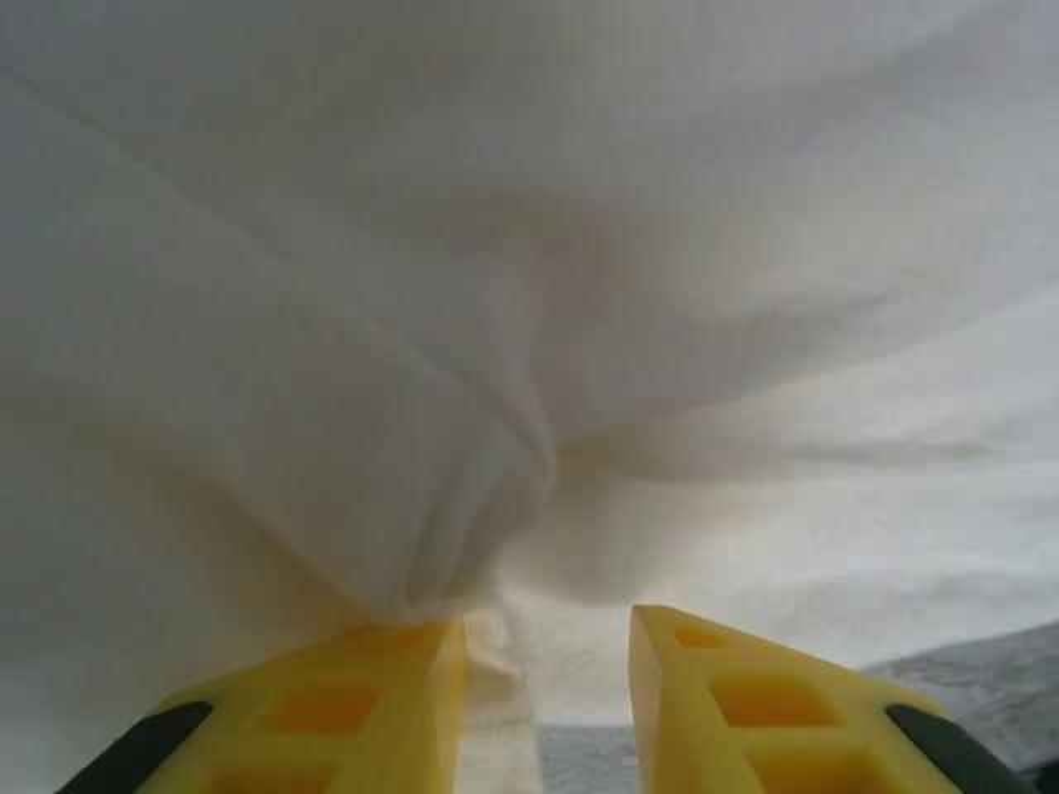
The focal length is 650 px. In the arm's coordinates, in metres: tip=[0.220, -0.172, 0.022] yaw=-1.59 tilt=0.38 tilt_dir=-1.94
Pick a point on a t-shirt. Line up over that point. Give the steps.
T-shirt: at (546, 247)
Spot straight below the gripper: (523, 589)
Gap right in the image ≈ 0.005 m
Gap up in the image ≈ 0.054 m
Image right, in the arm's axes = (cos(yaw), sin(yaw)) = (cos(-1.59), sin(-1.59)) = (-0.019, -1.000)
Image up, in the arm's axes = (-sin(yaw), cos(yaw)) = (1.000, -0.019)
Move = gap right × image right + gap up × image up = 0.005 × (-0.019, -1.000) + 0.054 × (1.000, -0.019) = (0.054, -0.006) m
New position = tip + move = (0.220, -0.172) + (0.054, -0.006) = (0.274, -0.178) m
Length of the move = √(0.054² + (-0.006)²) = 0.054 m
Lined up before moving (within 0.02 m)? 0.054 ≥ 0.02, so no
